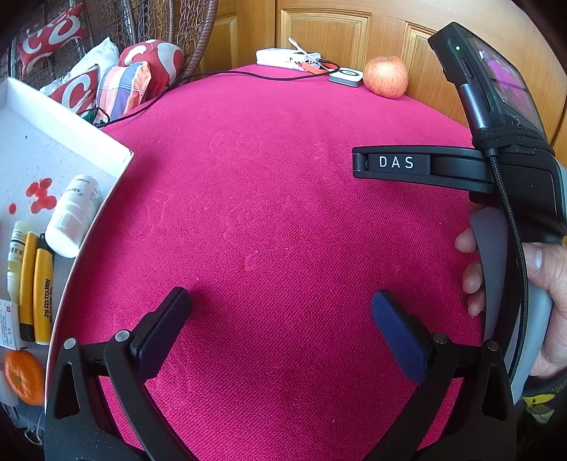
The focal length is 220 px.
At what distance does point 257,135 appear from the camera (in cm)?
21.2

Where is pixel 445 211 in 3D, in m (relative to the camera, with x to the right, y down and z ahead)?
(0.149, -0.019, 0.155)

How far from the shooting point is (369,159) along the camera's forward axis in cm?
11.5

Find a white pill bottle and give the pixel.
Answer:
(73, 216)

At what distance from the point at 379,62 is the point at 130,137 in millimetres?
408

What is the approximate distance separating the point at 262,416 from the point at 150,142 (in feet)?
0.94

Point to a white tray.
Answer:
(121, 167)

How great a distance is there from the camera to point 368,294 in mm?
116

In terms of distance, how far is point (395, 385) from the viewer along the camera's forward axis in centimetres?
8.4

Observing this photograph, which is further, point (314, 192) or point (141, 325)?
point (314, 192)

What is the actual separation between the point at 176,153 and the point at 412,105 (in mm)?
393

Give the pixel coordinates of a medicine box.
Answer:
(9, 326)

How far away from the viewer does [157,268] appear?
0.408 feet

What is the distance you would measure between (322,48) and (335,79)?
15.5 cm

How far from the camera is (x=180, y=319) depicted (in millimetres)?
92

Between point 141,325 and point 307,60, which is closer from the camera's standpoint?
point 141,325

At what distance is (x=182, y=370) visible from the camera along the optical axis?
90mm

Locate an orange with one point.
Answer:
(23,378)

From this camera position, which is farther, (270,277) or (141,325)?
(270,277)

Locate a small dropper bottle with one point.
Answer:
(15,255)

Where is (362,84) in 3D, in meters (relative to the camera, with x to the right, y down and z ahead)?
(0.164, -0.295, 0.340)

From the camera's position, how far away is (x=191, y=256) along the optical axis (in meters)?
0.13

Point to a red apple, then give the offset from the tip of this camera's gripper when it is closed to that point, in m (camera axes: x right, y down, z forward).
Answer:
[385,76], offset (0.176, -0.294, 0.134)
